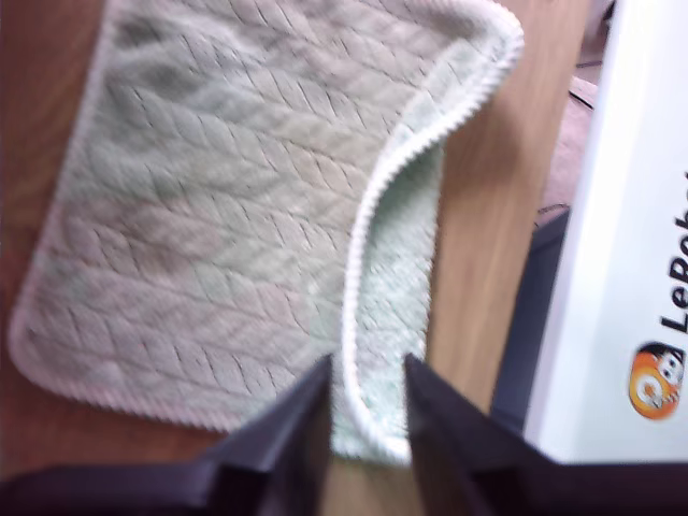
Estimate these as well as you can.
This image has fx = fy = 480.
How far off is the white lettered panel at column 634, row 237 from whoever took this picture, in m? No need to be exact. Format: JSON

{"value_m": 0.32}

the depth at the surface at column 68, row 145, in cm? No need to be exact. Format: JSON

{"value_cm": 27}

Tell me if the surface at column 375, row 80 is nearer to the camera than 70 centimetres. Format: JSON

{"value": true}

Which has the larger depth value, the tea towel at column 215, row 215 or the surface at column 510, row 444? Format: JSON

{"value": "tea towel at column 215, row 215"}

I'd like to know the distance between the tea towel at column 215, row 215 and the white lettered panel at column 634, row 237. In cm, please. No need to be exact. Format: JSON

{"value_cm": 26}

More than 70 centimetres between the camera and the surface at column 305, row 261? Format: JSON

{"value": false}

